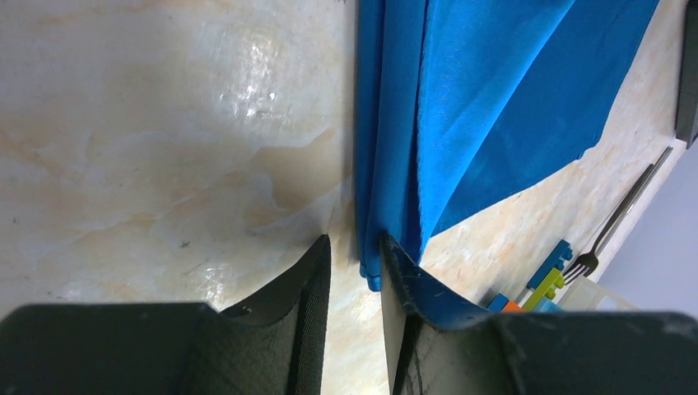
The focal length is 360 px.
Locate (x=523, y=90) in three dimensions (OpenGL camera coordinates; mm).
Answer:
(91, 58, -191)

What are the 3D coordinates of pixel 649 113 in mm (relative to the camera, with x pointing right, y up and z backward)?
(309, 89, -369)

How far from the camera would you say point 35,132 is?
0.077m

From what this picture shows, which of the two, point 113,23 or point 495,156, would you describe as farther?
point 495,156

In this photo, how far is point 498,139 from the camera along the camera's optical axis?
19.7cm

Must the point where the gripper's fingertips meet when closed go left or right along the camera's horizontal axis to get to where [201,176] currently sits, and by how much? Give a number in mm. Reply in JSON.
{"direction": "left", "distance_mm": 46}

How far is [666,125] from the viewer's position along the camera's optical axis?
44.6 centimetres

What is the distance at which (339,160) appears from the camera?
13.6cm

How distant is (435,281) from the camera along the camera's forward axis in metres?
0.096

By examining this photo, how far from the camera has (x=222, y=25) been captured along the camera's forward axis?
9.0 centimetres

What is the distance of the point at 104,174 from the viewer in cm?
8.9

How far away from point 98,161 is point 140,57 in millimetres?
28

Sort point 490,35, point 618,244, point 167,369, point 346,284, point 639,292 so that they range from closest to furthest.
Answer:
point 167,369 → point 490,35 → point 346,284 → point 618,244 → point 639,292

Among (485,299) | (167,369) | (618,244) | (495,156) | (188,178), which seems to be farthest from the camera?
(618,244)

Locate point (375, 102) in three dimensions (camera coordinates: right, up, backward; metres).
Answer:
(0.007, 0.034, -0.127)

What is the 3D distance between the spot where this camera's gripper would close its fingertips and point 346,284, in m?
0.037

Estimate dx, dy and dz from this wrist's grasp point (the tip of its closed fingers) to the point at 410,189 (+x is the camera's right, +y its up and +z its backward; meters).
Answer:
(0.024, 0.023, -0.006)

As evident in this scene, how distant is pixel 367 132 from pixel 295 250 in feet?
0.181

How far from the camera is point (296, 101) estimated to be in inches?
4.44

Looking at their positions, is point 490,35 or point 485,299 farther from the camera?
point 485,299

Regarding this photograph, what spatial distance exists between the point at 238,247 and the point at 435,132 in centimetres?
9.3

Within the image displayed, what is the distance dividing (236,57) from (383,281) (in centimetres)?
8.3

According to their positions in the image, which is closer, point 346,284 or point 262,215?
point 262,215

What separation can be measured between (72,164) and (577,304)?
446 millimetres

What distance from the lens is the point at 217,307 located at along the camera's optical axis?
0.437 ft

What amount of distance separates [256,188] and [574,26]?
7.62 inches

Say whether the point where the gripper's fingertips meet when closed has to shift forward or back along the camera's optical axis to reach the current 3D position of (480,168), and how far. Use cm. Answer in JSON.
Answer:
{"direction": "forward", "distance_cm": 4.9}
